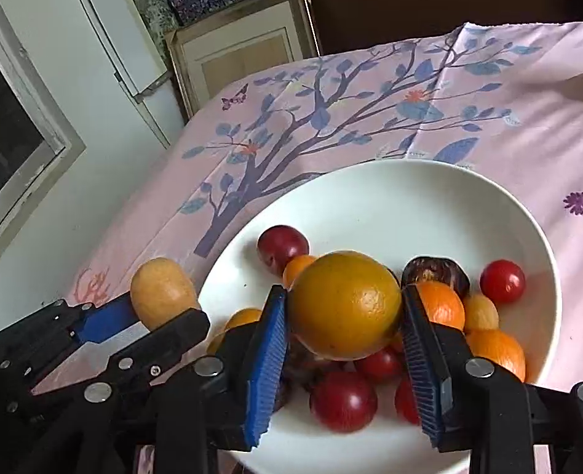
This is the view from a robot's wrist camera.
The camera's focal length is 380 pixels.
depth from camera for the spot at (31, 306)
Give it in cm. A rough figure will do. Number only.
107
Can you tell how far the spot at (246, 4) is from the camera? Give it in cm. A rough figure will do. Number only.
113
Need depth of the spot at (151, 33) from the camera. Give it in cm. A rough figure will do. Number only.
135
The spot at (293, 96) is how far from the camera? Give it in cm. A rough figure will do. Number only.
55
Depth reading at the spot at (168, 247)? Give it in cm. A rough figure will do. Number only.
43
How far is the spot at (107, 0) from me, looking through this camera? Give it in cm. A rough figure will do. Number only.
115
